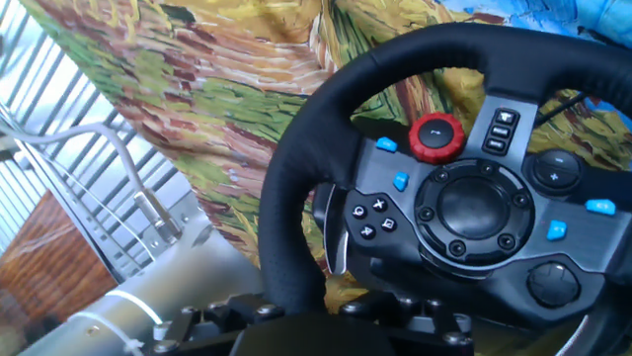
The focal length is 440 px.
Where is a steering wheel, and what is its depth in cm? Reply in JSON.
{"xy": [495, 232], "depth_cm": 26.1}
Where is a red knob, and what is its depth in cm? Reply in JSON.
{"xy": [435, 134], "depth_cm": 28.9}
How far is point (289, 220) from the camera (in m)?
0.29
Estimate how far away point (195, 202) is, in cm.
63.8
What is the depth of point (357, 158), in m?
0.30
